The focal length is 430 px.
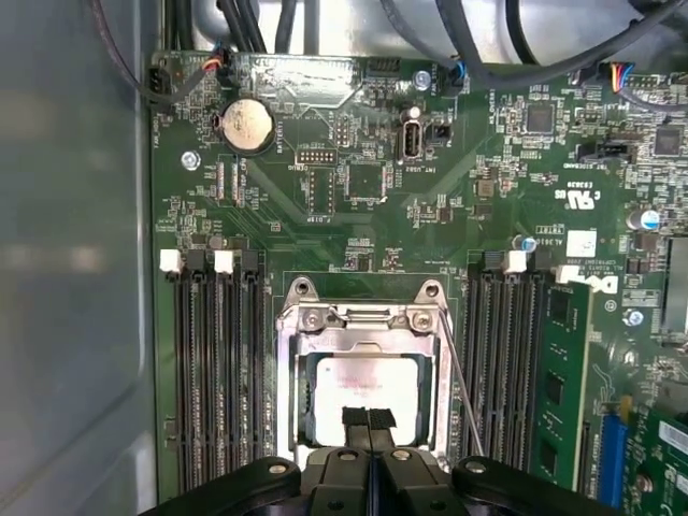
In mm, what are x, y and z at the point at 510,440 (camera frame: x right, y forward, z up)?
(76, 193, -81)

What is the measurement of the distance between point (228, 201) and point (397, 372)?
0.335 feet

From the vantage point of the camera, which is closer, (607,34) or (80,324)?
(80,324)

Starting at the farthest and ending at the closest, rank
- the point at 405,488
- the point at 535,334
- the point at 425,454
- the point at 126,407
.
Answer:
the point at 535,334
the point at 126,407
the point at 425,454
the point at 405,488

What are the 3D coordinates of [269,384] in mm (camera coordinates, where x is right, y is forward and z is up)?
(-33, 186, -53)

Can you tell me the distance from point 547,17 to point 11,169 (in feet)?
0.705

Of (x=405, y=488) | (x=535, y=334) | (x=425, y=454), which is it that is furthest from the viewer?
(x=535, y=334)

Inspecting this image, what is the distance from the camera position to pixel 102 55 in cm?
14.1

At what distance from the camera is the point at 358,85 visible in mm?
178

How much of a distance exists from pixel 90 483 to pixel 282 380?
7.7cm

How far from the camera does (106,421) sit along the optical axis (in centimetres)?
15.0

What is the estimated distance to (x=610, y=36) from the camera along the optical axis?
7.65 inches

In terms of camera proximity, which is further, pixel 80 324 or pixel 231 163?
pixel 231 163

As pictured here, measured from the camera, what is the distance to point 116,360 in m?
0.156

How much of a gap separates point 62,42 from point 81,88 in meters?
0.013

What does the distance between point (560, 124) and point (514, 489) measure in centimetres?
15.2

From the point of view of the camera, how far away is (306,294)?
7.24 inches

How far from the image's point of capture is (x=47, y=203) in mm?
115

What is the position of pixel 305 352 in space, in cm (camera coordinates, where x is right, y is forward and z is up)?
(-1.6, 18.1, -3.8)

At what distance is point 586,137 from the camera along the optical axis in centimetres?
18.4

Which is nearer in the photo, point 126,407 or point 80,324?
point 80,324

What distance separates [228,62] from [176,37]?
4.5 centimetres

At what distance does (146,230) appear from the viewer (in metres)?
0.177
